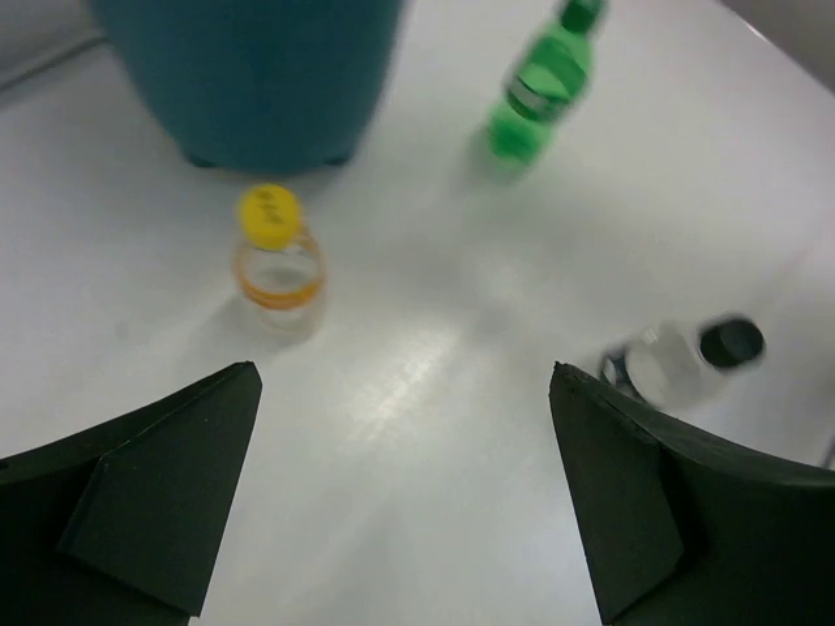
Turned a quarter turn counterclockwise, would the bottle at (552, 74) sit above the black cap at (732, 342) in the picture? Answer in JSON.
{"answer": "no"}
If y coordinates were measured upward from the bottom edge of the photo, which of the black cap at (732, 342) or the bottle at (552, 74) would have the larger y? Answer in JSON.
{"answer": "the bottle"}
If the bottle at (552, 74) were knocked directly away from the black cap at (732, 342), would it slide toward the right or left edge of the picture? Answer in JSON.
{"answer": "left"}
